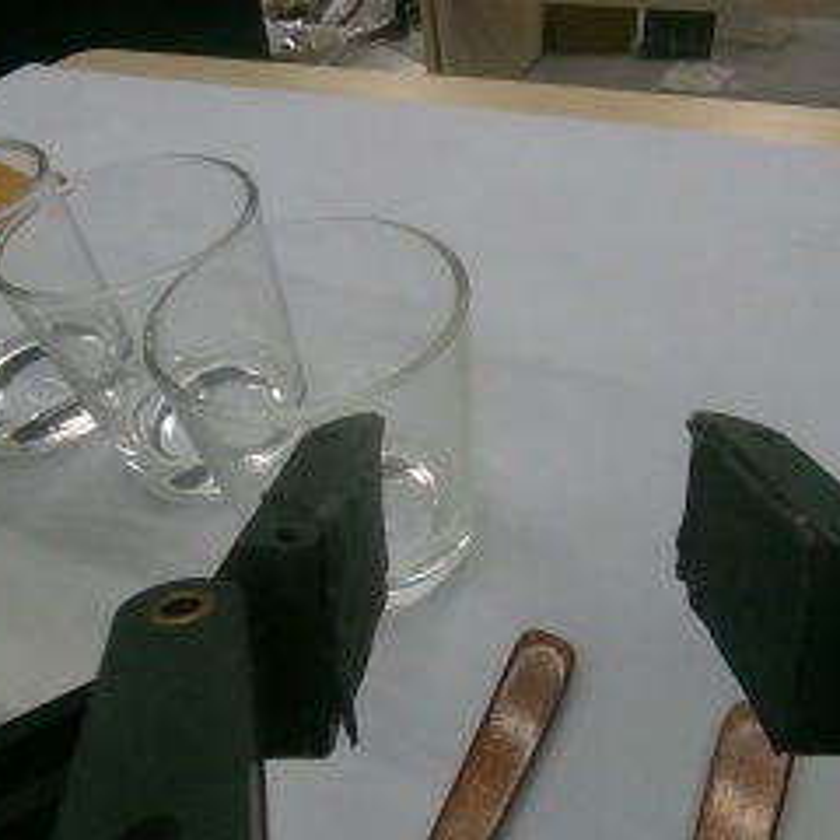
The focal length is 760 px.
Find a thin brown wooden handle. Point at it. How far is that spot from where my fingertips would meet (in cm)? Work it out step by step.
Where the fingertips would meet: at (529, 466), depth: about 11.2 cm
Thin brown wooden handle: at (544, 656), depth: about 19.1 cm
Ahead = object depth - fingertip depth = 19.1 - 11.2 = 7.9 cm
Right of the fingertips: about 1.0 cm
Down from the fingertips: about 5.2 cm
Distance = sqrt(ahead^2 + right^2 + down^2) = sqrt(7.9^2 + 1.0^2 + 5.2^2) = 9.5 cm
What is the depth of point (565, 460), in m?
0.24
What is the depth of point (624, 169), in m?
0.37
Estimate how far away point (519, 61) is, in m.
2.10
